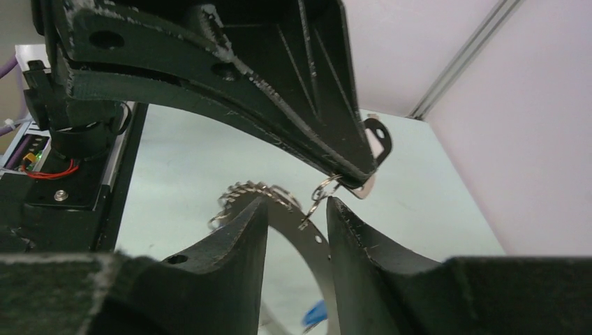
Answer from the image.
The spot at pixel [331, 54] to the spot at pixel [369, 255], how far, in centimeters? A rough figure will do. 9 cm
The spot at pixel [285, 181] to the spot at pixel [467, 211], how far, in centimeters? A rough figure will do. 41 cm
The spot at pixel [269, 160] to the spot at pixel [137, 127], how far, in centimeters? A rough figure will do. 23 cm
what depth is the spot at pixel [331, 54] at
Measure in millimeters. 130 mm
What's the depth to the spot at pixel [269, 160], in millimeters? 546 mm
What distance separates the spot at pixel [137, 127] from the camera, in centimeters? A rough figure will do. 49 cm
